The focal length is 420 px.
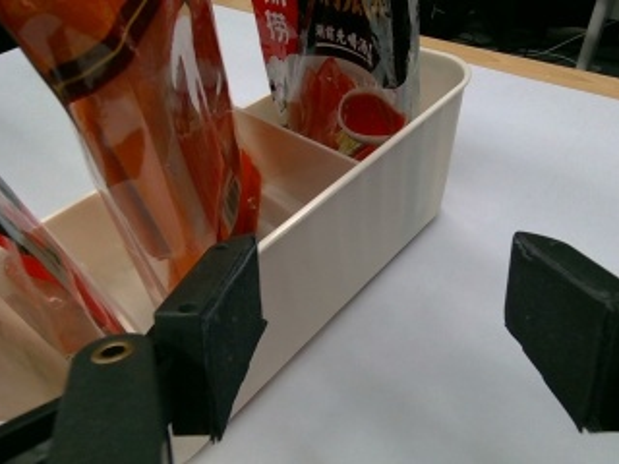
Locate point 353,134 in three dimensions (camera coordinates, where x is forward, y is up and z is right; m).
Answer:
(0.206, 0.048, 0.022)

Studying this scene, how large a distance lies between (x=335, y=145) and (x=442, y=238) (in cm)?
8.5

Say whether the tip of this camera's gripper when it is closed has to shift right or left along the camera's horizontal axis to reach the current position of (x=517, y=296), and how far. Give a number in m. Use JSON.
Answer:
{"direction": "right", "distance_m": 0.028}

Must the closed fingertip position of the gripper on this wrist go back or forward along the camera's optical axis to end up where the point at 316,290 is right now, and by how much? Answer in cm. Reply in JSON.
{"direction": "forward", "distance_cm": 7.0}

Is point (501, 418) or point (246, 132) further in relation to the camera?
point (246, 132)

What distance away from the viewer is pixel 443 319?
209 millimetres

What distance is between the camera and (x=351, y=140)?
208mm

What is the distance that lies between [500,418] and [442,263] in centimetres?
8.6

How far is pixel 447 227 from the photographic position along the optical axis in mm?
251

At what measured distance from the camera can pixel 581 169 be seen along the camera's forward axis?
0.877 ft

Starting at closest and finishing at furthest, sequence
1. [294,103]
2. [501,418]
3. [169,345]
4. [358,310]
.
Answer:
[169,345] < [501,418] < [358,310] < [294,103]

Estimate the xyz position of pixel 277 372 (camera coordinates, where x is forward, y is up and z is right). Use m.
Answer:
(0.205, -0.068, -0.015)

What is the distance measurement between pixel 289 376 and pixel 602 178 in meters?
0.234

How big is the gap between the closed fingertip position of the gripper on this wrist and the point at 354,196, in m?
0.056

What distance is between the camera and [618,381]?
2.49 inches

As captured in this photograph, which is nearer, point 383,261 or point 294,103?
point 383,261

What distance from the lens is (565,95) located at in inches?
12.93

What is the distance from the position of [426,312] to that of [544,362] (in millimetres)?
135

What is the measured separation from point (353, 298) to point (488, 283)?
0.074 m

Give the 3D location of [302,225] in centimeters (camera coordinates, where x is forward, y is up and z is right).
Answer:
(14.7, 0.2, -0.2)

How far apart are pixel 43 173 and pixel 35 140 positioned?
60mm

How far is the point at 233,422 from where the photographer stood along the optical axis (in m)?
0.192

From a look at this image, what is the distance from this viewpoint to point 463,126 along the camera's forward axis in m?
0.320

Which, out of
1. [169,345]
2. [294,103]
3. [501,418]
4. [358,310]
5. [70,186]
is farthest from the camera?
[70,186]

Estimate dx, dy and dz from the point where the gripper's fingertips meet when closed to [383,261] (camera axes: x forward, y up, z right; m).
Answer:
(0.111, -0.009, 0.021)

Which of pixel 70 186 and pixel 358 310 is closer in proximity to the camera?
pixel 358 310

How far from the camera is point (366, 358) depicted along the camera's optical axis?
0.202m
